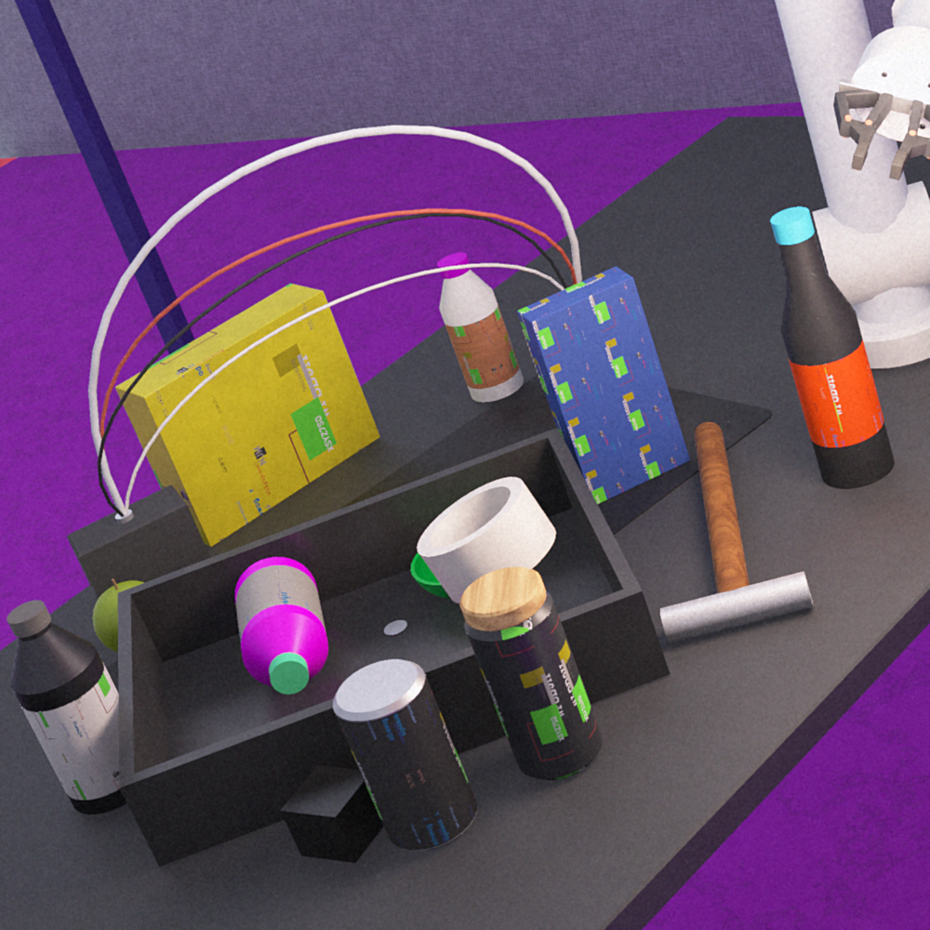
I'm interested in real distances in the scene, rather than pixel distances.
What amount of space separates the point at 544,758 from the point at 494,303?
663 mm

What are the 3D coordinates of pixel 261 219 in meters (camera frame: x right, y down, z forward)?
(-0.514, -0.623, 5.038)

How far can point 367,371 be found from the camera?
397.1cm

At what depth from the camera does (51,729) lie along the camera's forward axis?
150.9 cm

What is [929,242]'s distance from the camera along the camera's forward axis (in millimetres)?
1711

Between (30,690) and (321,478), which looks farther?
(321,478)

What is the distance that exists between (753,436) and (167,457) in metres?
0.540

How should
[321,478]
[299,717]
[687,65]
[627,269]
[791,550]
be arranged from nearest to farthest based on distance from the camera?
[299,717], [791,550], [321,478], [627,269], [687,65]

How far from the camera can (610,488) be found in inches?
67.47

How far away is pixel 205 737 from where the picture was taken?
1.586 m

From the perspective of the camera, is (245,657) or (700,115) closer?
(245,657)

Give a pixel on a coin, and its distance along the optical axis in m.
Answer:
(395,628), 1.635 m

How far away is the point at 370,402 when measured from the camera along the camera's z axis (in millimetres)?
2061

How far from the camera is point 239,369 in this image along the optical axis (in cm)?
186.9

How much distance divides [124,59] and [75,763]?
4.584 m

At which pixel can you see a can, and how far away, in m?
[405, 754], 1.332 m

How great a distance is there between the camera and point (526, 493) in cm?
155.9

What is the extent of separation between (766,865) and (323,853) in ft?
3.433

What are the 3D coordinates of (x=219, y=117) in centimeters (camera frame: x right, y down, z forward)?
(-70.4, -99.7, 571.6)
